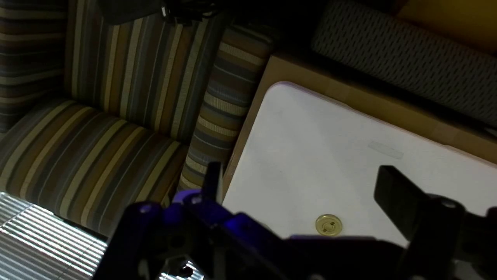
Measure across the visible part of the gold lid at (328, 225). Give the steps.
Real span: about 6.6 cm
Edges: (315, 225), (341, 225)
Span in pixels = 341 - 315 = 26 px
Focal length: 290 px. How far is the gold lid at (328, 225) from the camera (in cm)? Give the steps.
Depth = focal length * real span / span in pixels = 290 * 6.6 / 26 = 73.6 cm
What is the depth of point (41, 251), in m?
1.167
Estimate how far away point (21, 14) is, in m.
0.826
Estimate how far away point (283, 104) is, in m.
0.657
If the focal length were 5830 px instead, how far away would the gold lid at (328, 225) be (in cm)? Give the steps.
Depth = focal length * real span / span in pixels = 5830 * 6.6 / 26 = 1479.9 cm
